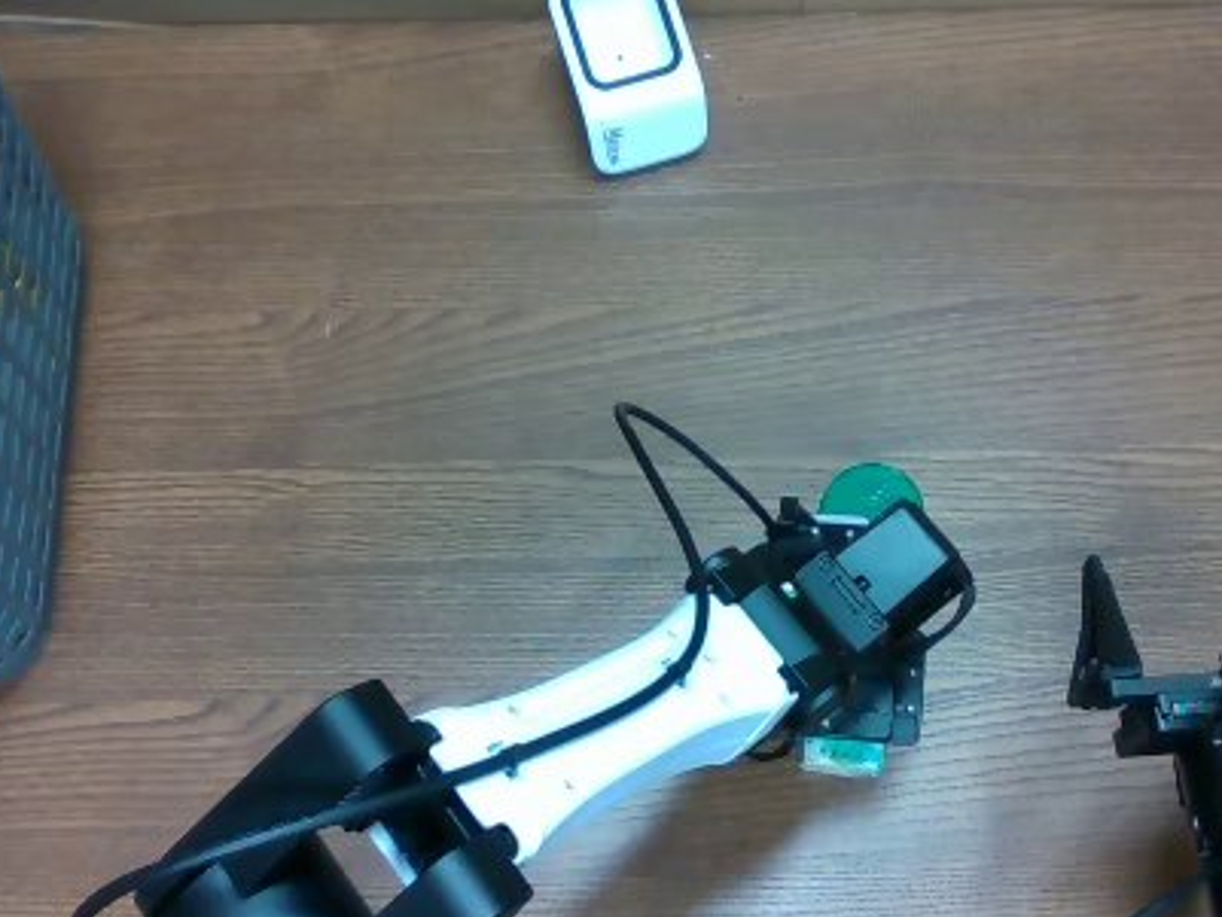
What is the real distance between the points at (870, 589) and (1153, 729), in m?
0.16
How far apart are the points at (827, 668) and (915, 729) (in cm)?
21.1
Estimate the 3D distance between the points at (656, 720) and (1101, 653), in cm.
28.2
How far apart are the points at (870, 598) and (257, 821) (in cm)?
31.4
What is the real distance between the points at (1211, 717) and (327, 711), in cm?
44.3
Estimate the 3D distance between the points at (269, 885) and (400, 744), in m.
0.07
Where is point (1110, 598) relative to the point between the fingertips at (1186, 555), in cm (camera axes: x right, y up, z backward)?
-4.9, -2.1, 2.7
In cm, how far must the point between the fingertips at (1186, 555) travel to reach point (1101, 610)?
6.9
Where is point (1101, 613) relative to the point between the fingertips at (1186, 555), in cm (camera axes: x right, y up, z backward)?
-5.6, -2.9, 3.3
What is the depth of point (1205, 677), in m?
0.69
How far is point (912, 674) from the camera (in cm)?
79.2
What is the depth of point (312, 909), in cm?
46.2
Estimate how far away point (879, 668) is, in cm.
77.6
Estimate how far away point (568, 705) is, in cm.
50.4
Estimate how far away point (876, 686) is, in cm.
77.4
